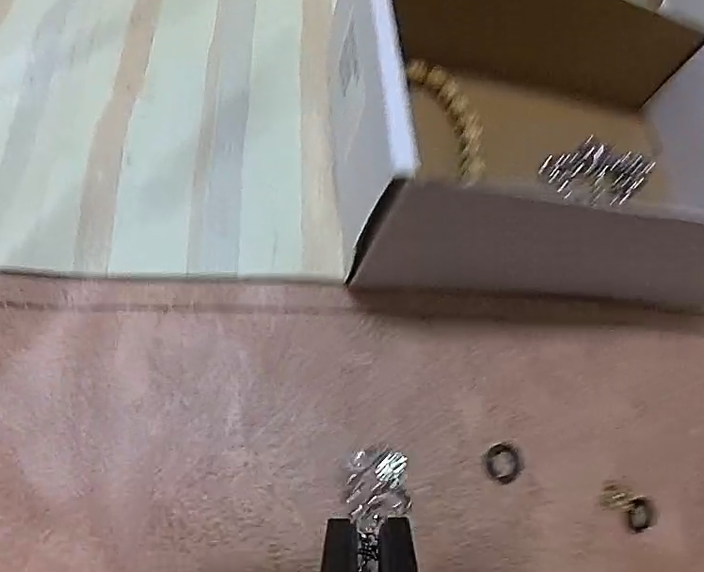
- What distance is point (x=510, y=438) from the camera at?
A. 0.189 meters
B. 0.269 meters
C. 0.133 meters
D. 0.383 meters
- A
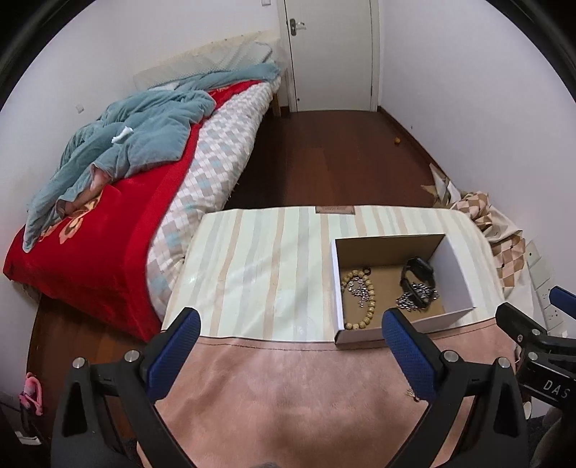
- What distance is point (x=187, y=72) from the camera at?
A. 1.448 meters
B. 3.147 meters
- A
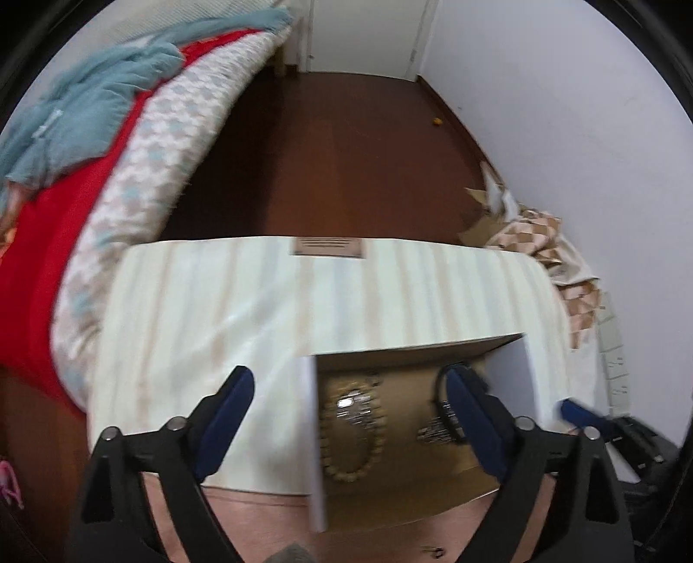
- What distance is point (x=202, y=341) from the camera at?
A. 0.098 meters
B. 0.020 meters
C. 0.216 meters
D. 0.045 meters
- C
